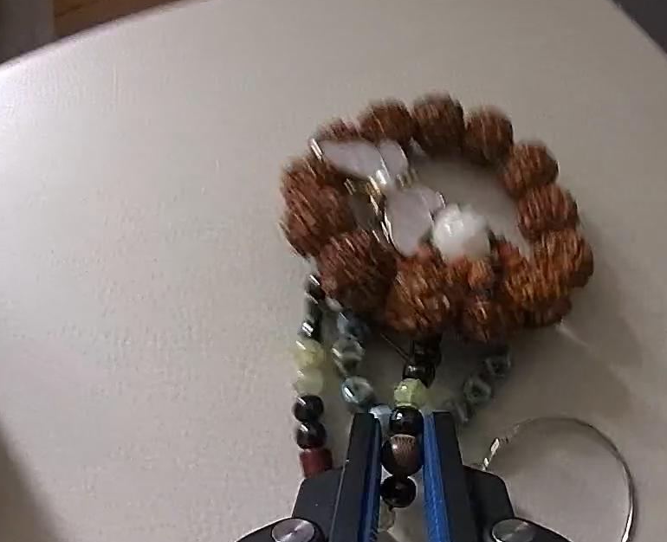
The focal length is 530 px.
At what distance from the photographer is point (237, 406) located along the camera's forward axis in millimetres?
132

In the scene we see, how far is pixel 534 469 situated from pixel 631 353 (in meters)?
0.051

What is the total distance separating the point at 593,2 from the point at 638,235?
0.146 meters

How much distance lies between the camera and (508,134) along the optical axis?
0.162 m

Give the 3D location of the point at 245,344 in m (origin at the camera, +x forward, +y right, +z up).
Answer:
(0.140, -0.024, -0.019)

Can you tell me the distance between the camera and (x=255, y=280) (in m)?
0.149

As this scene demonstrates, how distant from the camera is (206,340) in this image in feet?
0.459

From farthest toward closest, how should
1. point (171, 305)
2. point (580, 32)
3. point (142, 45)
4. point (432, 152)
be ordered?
1. point (580, 32)
2. point (142, 45)
3. point (432, 152)
4. point (171, 305)

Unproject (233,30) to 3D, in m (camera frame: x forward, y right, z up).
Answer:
(0.195, -0.042, 0.095)

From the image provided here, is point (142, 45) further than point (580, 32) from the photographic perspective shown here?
No

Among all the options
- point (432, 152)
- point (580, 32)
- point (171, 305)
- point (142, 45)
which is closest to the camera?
point (171, 305)

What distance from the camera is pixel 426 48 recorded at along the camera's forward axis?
19.8 centimetres

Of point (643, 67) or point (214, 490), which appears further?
point (643, 67)

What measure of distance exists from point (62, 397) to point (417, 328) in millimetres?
96

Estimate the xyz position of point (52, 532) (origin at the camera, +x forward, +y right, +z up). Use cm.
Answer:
(11.2, -7.5, -6.5)

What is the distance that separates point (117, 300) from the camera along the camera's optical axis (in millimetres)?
143

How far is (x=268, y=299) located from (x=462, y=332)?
0.053 meters

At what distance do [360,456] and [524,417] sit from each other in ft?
0.188

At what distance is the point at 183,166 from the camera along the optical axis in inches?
6.48

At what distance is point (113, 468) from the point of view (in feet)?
0.400

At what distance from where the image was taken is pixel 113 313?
0.141 meters

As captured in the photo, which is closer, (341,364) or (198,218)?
(341,364)
